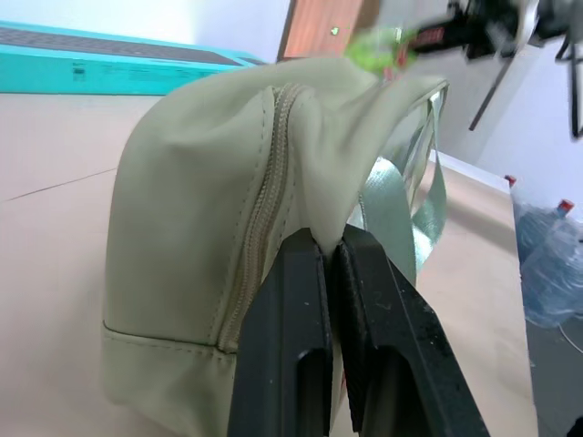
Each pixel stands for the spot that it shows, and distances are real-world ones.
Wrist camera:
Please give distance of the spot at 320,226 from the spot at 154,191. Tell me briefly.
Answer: Estimated: 0.047m.
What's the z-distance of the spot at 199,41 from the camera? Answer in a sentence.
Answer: It's about 0.850m away.
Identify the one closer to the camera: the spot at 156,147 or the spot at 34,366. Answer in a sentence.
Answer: That would be the spot at 156,147.
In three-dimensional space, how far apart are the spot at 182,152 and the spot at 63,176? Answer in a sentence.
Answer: That's roughly 0.245m.
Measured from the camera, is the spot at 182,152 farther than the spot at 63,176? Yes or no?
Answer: no
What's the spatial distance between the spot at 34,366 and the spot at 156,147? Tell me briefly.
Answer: Around 0.128m.
